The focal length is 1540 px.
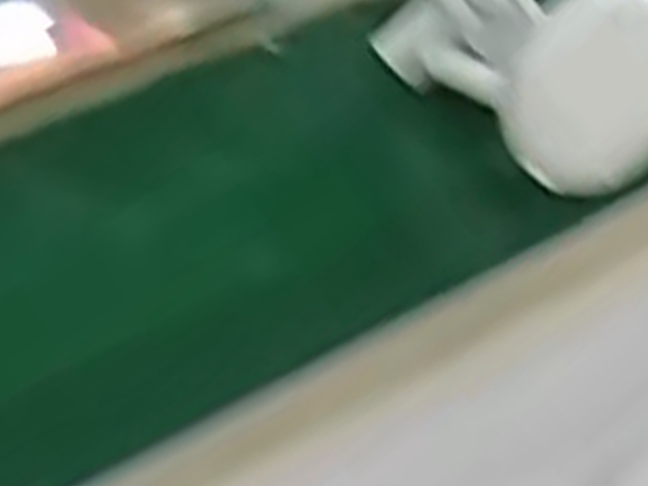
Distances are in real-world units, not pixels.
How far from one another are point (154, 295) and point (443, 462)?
0.608ft

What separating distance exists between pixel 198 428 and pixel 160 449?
0.018m

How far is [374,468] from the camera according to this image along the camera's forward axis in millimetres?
651

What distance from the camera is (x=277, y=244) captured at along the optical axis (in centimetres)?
79.5

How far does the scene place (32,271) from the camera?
29.81 inches

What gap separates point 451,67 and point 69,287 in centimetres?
26.4

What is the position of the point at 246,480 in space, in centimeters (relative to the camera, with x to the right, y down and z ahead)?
(-3.2, 10.0, 66.0)

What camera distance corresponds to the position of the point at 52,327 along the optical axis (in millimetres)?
725

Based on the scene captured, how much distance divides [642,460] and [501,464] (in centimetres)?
5.9

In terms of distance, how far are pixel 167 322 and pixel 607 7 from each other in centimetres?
26.9

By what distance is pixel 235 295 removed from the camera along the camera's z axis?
0.767m

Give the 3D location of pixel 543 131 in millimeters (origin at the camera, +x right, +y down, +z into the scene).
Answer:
(113, -57, 789)

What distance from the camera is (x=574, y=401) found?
2.123 feet

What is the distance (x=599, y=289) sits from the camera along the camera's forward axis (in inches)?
27.67

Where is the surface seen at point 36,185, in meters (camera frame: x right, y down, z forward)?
(-0.153, -0.031, 0.852)

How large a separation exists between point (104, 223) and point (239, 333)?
119mm

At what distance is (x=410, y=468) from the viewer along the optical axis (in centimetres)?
64.9

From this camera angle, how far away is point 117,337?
731 mm
